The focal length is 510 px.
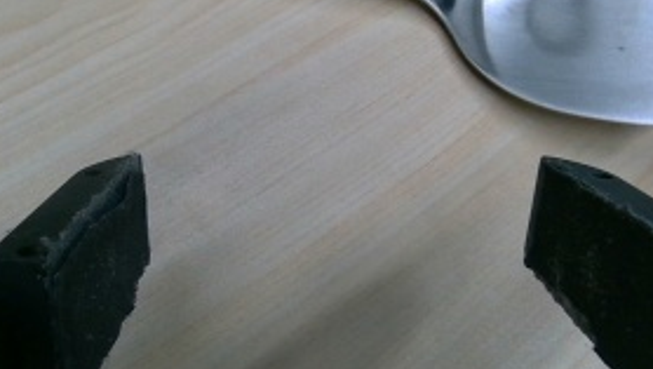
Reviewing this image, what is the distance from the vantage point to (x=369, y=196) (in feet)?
0.457

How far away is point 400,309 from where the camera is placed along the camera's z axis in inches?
5.08

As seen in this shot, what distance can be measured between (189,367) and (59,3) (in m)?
0.111

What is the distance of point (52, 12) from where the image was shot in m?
0.142

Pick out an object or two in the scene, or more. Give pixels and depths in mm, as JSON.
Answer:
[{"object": "blade", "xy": [604, 17], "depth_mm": 170}]

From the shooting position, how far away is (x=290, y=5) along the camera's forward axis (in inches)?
6.25

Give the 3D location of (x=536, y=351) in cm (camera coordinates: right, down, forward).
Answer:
(5.2, 4.1, 13.1)

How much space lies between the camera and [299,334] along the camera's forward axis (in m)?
0.122

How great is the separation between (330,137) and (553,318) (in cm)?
7.4

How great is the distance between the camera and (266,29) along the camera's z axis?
6.05 inches

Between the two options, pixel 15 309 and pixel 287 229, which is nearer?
pixel 15 309

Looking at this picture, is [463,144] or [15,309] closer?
[15,309]

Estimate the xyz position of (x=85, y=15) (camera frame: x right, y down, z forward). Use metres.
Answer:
(-0.072, -0.050, 0.144)

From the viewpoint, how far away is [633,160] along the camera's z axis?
15.9cm

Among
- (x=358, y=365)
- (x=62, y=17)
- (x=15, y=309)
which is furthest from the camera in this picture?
(x=62, y=17)

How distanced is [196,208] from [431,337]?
2.60 inches

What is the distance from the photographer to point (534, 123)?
0.158 m

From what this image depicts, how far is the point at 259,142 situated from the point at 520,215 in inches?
2.95
